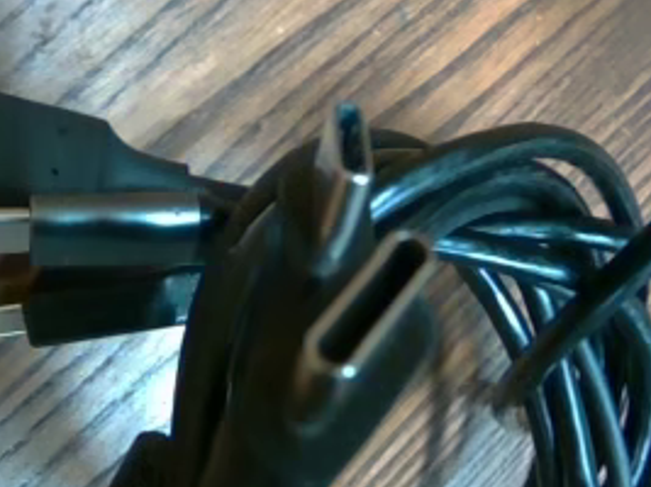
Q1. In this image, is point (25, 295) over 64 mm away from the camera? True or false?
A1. true

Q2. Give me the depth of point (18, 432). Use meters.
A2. The camera is 0.122 m from point (18, 432).

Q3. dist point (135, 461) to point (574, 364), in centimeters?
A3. Looks like 7.9 cm.

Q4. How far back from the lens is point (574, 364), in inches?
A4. That's 5.3 in.

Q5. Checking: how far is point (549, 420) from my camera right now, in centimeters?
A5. Close to 13.8 cm.

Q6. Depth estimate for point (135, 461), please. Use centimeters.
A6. I'd estimate 8.5 cm.

